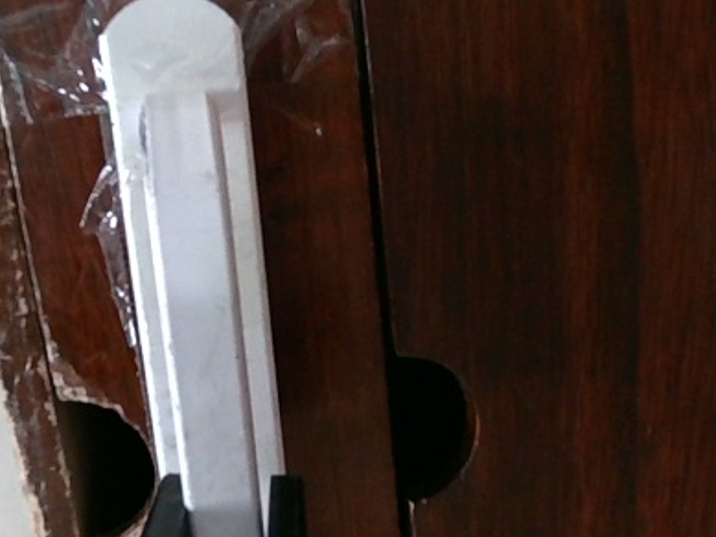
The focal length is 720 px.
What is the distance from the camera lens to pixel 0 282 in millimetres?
158

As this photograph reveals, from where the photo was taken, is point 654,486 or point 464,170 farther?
point 654,486

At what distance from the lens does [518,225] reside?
182 millimetres

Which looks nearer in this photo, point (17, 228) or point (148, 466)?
point (17, 228)

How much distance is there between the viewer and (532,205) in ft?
0.596

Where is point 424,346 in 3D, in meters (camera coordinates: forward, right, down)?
(0.183, 0.016, 0.020)

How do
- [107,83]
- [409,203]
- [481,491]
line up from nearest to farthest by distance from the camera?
[107,83]
[409,203]
[481,491]

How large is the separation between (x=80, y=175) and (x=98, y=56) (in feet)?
0.088

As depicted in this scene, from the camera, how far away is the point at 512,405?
0.192m

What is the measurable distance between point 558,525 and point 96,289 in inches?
5.43

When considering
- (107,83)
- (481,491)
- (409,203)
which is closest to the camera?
(107,83)

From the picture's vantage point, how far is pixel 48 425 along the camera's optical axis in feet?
0.557

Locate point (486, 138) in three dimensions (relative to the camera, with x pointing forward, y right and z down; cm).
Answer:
(17.6, 3.1, -3.1)

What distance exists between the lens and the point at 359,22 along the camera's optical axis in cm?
16.4

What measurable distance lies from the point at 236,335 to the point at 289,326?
0.120 ft

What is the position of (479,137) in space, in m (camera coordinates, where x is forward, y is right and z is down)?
(0.175, 0.029, -0.032)

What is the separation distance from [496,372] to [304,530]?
0.242 feet

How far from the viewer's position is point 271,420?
0.156m

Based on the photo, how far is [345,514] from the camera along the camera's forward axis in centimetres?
18.7

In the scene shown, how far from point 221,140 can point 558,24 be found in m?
0.089

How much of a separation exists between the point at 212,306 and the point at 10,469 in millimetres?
89

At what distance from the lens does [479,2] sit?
0.554 ft
